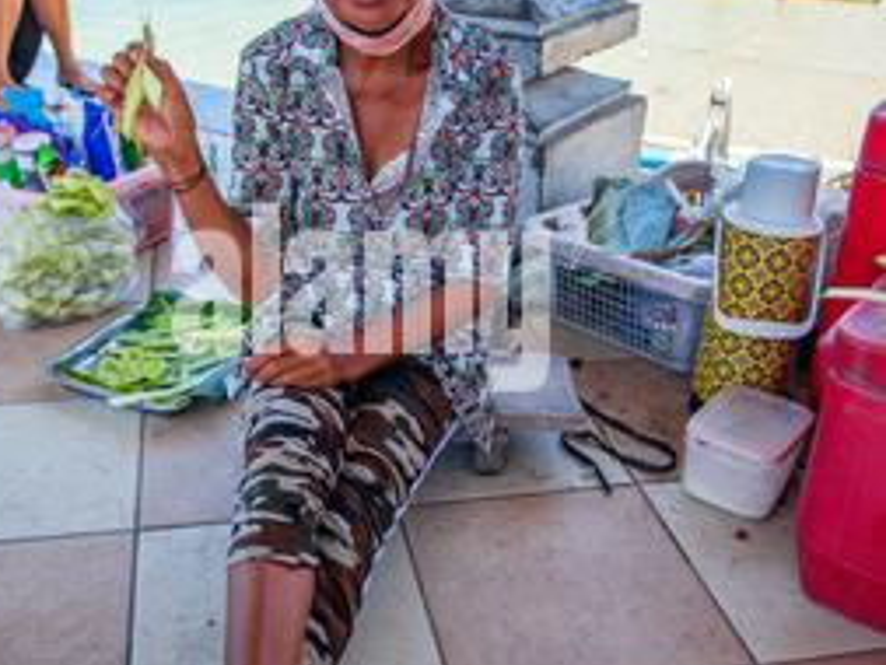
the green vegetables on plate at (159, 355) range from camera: 1.75 metres
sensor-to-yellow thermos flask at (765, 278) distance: 1.49 metres
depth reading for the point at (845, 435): 1.24 metres
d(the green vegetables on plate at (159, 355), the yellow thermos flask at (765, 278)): 0.92 metres
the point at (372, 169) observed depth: 1.36 metres
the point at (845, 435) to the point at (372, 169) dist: 0.64 metres
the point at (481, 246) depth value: 1.35 metres
